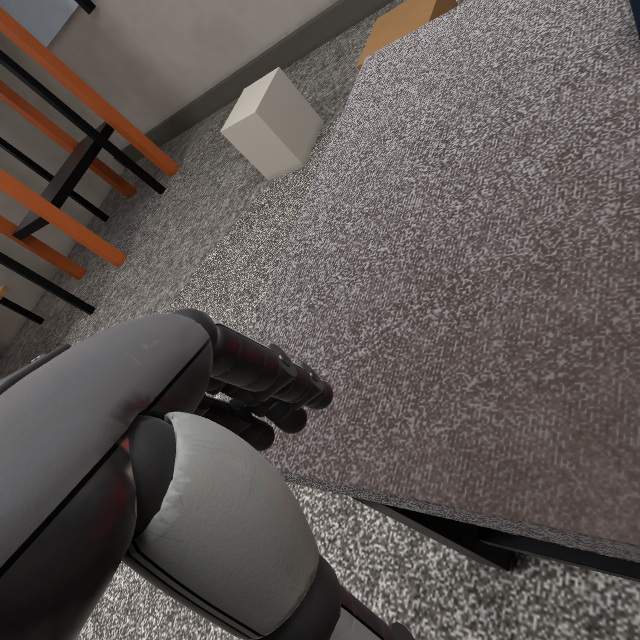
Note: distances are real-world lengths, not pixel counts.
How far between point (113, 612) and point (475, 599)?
4.764 ft

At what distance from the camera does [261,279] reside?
8.184 ft

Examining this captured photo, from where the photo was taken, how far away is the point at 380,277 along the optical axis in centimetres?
61.3

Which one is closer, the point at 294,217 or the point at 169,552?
the point at 169,552

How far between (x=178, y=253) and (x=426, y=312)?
10.276ft

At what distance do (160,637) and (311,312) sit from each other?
155.3cm

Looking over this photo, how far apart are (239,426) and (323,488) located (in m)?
0.41

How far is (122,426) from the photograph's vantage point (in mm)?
71

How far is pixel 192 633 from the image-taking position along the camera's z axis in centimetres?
157.1

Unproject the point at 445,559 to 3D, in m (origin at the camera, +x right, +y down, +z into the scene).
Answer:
(0.307, 0.586, 1.197)

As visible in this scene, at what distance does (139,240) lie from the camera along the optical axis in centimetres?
416.8

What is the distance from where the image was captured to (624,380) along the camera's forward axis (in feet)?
1.21

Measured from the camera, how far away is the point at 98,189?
19.444 feet

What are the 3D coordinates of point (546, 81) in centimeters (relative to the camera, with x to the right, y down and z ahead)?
(28.2, -29.7, 61.0)

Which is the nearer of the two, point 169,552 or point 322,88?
point 169,552

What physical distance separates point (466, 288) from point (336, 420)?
19.8cm

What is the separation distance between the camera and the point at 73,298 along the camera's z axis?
12.557ft

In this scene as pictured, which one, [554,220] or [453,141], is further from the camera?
[453,141]

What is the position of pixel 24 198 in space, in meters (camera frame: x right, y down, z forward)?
(-2.181, -0.897, 3.608)

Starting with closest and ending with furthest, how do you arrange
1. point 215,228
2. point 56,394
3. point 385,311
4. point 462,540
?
point 56,394, point 385,311, point 462,540, point 215,228

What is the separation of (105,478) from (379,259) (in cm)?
58.8

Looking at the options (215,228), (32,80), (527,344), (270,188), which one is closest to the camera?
(527,344)

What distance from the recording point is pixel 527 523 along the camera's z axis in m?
0.36
